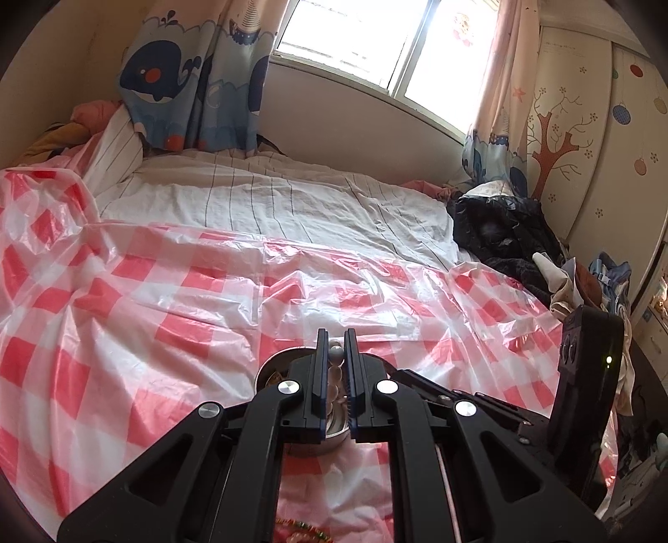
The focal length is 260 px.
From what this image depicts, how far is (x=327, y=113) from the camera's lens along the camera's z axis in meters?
0.896

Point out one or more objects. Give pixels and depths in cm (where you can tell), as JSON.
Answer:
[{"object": "white bead bracelet", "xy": [335, 353]}, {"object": "striped white sheet", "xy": [272, 205], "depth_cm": 61.0}, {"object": "red-and-white checked plastic sheet", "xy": [146, 301], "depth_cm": 23.5}]

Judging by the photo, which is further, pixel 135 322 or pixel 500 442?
pixel 135 322

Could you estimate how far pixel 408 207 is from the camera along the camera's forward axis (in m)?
0.888

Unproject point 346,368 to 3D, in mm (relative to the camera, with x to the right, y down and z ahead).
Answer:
(6, 37, 95)

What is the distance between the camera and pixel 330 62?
923 millimetres

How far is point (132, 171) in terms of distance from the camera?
1.604ft

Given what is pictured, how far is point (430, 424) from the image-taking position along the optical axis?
64mm

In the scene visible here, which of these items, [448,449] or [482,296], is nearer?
[448,449]

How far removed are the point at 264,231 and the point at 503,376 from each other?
502 mm

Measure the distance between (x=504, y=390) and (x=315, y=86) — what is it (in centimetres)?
108.6

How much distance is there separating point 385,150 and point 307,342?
102.7 centimetres

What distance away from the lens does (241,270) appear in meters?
0.363

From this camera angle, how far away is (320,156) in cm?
98.2

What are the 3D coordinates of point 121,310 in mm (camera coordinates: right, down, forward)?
(-211, 39, 193)

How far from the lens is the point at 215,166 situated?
630mm

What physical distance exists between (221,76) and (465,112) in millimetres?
1299

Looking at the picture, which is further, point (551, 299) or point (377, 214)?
point (377, 214)
